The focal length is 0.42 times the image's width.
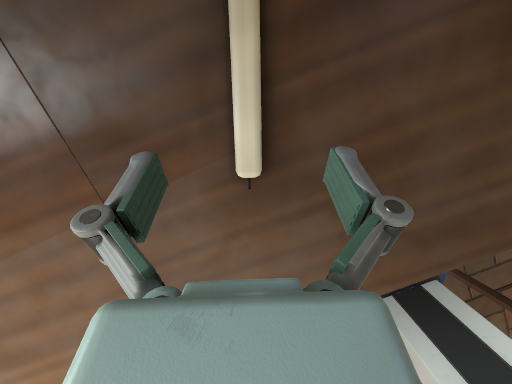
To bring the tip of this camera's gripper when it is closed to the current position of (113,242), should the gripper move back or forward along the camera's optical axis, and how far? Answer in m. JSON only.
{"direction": "back", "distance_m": 0.053}

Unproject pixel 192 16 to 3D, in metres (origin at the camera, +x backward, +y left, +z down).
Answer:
(-0.159, 0.044, -0.123)

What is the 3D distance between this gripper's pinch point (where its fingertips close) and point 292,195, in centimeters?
7.3

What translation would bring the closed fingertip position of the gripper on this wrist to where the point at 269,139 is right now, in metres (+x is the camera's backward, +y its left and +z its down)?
(-0.047, -0.017, -0.026)

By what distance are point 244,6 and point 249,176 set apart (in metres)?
0.11

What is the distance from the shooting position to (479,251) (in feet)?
0.70

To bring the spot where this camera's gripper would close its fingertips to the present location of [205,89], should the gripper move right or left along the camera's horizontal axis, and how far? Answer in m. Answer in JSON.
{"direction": "left", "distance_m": 0.032}

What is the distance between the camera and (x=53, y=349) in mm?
230

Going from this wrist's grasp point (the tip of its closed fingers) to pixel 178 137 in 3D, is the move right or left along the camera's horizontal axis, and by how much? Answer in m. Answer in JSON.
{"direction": "left", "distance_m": 0.055}

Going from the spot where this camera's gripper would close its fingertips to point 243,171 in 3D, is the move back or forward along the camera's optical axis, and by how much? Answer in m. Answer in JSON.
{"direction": "forward", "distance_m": 0.033}

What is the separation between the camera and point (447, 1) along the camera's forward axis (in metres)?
0.16

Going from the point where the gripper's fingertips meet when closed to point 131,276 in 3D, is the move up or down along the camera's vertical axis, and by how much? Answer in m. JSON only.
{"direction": "down", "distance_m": 0.043}

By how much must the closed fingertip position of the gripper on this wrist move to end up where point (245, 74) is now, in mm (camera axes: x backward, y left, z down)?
(-16, 1, -62)

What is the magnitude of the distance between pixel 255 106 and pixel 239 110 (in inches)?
0.45

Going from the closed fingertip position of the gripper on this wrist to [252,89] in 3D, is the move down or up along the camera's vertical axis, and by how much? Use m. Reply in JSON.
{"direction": "up", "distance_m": 0.054}

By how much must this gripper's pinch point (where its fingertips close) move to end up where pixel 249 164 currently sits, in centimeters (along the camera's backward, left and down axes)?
(-3.1, -0.2, -0.5)

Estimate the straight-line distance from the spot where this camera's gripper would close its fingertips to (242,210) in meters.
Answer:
0.07

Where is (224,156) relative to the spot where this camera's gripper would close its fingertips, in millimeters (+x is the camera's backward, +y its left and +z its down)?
(-49, 19, -13)

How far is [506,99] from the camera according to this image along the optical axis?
18.0 centimetres
